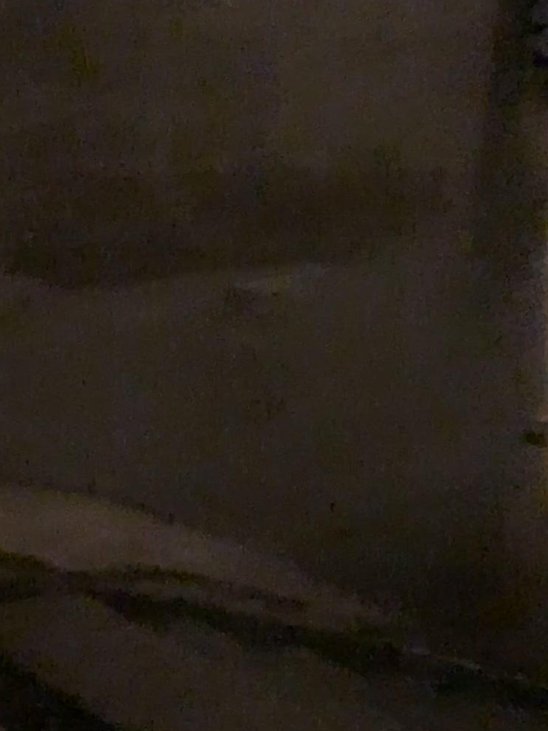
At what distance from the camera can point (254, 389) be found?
141 inches

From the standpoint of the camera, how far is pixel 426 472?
149 inches

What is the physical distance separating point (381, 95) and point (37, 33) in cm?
95

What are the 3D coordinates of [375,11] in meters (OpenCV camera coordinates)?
(0.28, -0.97, 3.28)

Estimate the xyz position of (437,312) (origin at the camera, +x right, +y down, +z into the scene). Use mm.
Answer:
(500, -164, 3629)

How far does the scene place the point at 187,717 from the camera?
2432 millimetres

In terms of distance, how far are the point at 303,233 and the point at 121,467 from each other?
0.88 meters

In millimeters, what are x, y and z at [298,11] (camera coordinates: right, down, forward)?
(67, -956, 3235)

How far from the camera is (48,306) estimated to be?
3.37 m

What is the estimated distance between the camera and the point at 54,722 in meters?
2.42

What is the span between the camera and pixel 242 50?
324 centimetres

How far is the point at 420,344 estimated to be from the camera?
12.0 ft

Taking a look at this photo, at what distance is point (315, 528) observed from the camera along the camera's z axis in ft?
12.4

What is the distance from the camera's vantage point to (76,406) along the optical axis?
11.4ft
